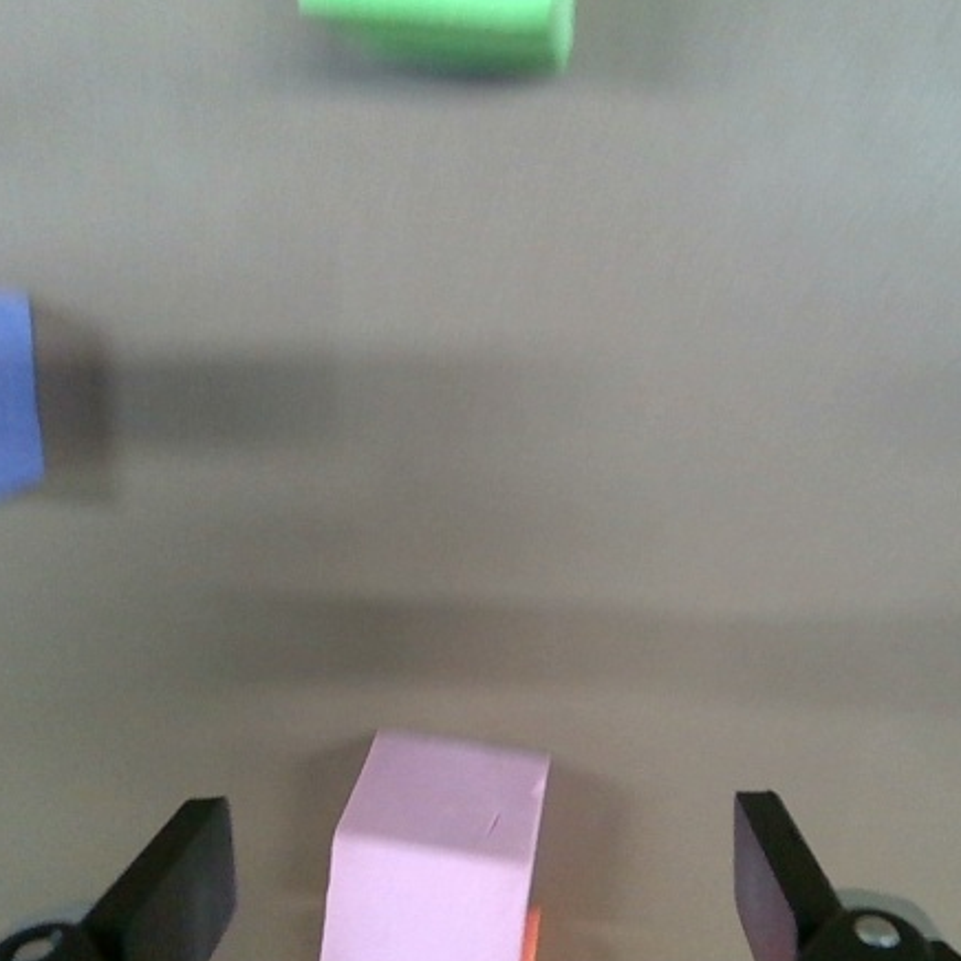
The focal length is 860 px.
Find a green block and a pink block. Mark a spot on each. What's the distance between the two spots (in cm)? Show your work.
Green block: pixel (452, 16), depth ≈ 20.2 cm
Pink block: pixel (437, 832), depth ≈ 25.3 cm
Difference in the image plane ≈ 21.5 cm
Depth difference = 25.3 - 20.2 = 5.1 cm
Distance = √(difference in the image plane² + depth difference²) = √(21.5² + 5.1²) = 22.1 cm
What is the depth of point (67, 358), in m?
0.284
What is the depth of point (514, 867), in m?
0.242
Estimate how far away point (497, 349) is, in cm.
27.0
